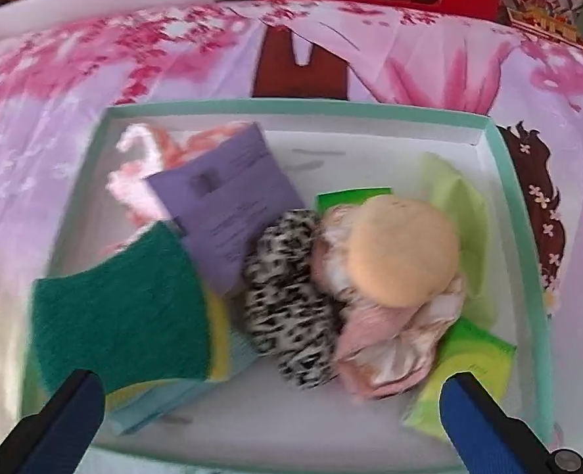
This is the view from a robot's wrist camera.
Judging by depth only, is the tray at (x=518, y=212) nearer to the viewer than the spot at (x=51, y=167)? yep
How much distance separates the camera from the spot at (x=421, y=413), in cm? 17.6 cm
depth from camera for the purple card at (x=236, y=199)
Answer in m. 0.189 m
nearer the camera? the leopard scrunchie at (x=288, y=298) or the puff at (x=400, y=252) the puff
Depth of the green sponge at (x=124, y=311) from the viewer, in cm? 16.5 cm
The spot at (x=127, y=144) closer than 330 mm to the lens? yep
